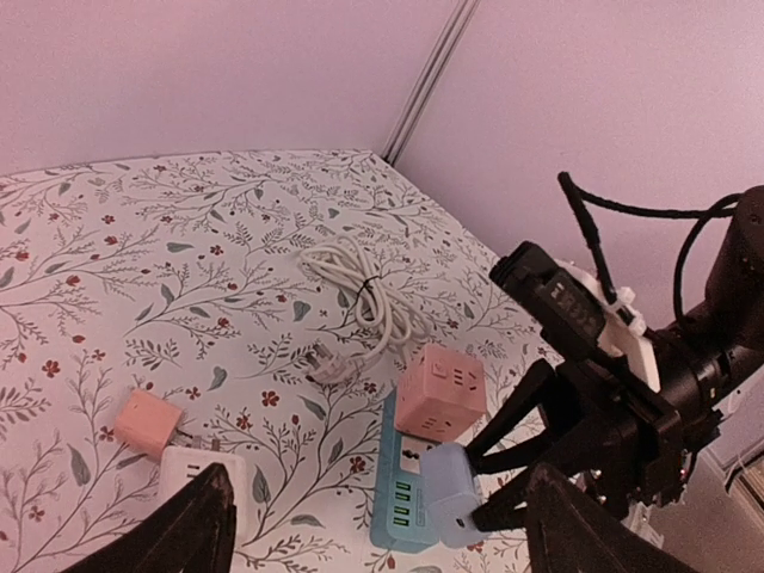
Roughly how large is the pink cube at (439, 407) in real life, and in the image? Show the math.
Actual size ≈ 8.1 cm
Endpoints: (430, 440), (455, 351)
Size in the image = √((455 - 430)² + (440 - 351)²) = 92 px
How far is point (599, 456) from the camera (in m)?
0.147
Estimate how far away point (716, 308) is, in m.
0.158
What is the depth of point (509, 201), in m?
0.780
